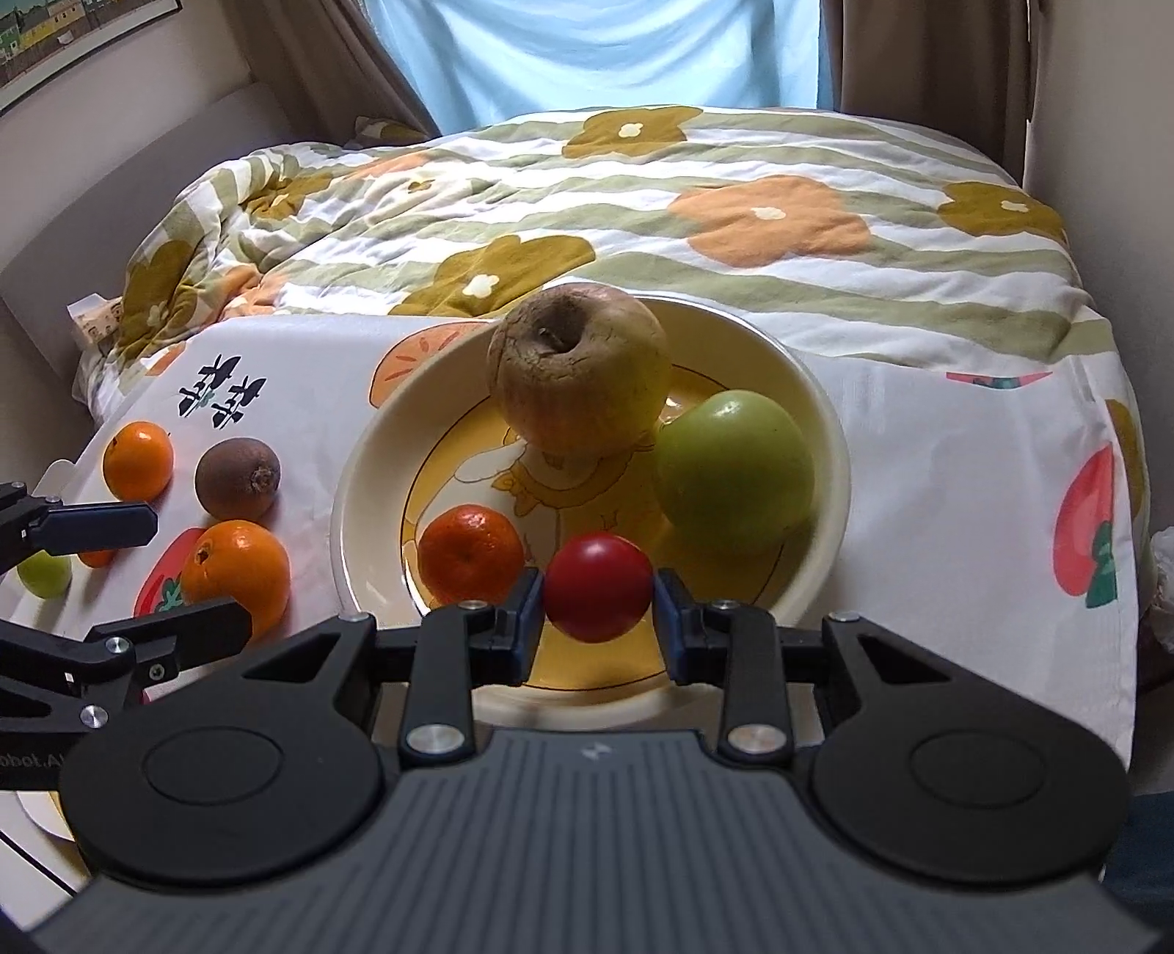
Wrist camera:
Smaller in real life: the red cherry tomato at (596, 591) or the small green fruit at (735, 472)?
the red cherry tomato
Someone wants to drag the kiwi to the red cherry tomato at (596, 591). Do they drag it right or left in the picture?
right
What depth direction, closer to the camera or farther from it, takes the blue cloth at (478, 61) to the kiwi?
closer
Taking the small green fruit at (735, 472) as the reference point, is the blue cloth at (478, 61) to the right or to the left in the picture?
left
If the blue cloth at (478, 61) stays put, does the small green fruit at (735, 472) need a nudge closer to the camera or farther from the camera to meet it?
farther
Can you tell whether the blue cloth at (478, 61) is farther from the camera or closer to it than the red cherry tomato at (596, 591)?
farther
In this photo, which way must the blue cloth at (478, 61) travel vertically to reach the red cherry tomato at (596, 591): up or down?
down
